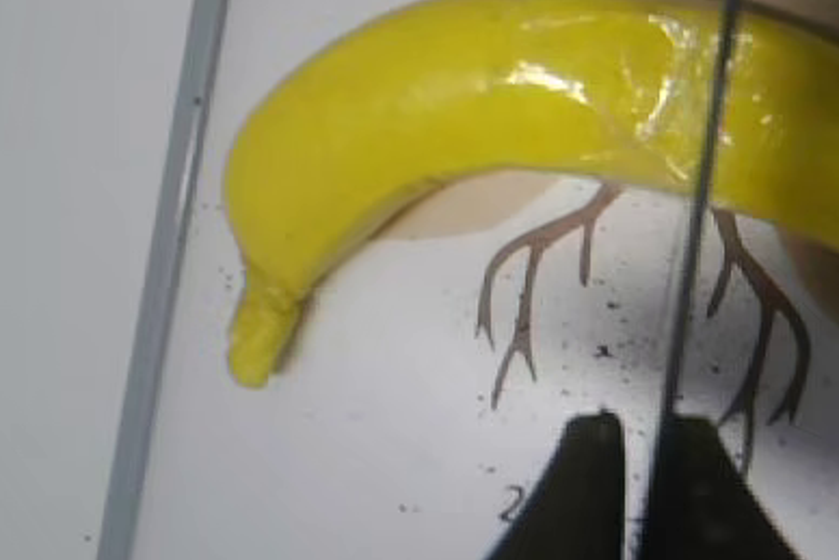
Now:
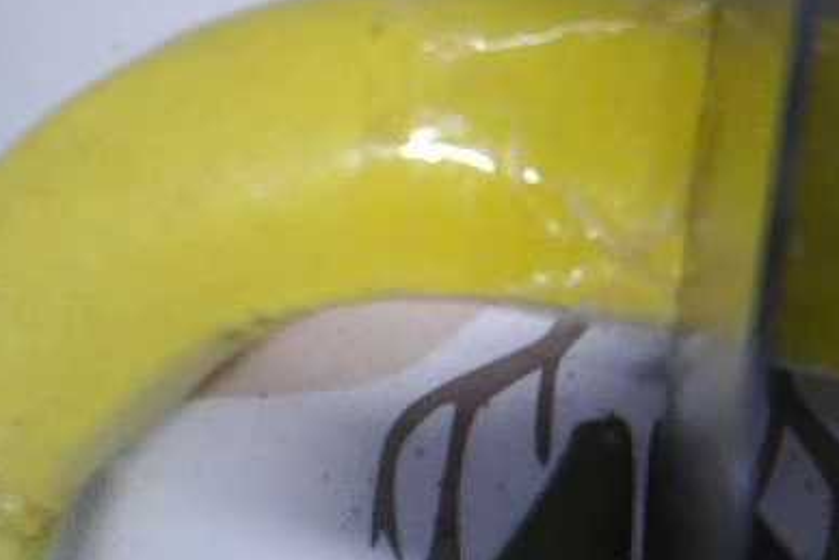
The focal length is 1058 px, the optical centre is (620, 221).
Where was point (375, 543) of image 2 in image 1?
[477, 334]
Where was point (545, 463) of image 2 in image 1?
[585, 285]
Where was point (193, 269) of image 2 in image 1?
[392, 146]
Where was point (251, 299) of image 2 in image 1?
[423, 164]
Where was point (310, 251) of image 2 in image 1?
[458, 136]
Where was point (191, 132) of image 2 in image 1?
[395, 69]
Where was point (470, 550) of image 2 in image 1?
[537, 340]
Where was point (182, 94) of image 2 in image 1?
[391, 48]
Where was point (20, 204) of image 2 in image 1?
[298, 108]
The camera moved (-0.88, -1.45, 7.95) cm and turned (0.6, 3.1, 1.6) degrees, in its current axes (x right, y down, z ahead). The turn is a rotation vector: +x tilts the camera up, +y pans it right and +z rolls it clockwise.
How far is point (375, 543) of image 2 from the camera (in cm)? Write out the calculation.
Same point in image 1: (477, 334)
Lens distortion: small
Without the rotation = (477, 334) rotated by (-0.6, -3.1, -1.6) degrees = (421, 351)
Disparity in y = 351 − 543 = -192 px
Pixels from centre = 351 − 221 = 130 px
Depth = (focal length × move down − pixels from centre × move ahead) ÷ disparity = (1058 × (-1.45) − 130 × 7.95) ÷ (-192) = (-1534.1 − 1033.5) ÷ (-192) = -2567.6 ÷ (-192) = 13.4 cm
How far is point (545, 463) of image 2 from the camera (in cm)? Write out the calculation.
Same point in image 1: (585, 285)
Lens distortion: small
Without the rotation = (585, 285) rotated by (-0.6, -3.1, -1.6) degrees = (529, 298)
Disparity in y = 298 − 463 = -165 px
Pixels from centre = 298 − 221 = 77 px
Depth = (focal length × move down − pixels from centre × move ahead) ÷ disparity = (1058 × (-1.45) − 77 × 7.95) ÷ (-165) = (-1534.1 − 612.15) ÷ (-165) = -2146.25 ÷ (-165) = 13.0 cm
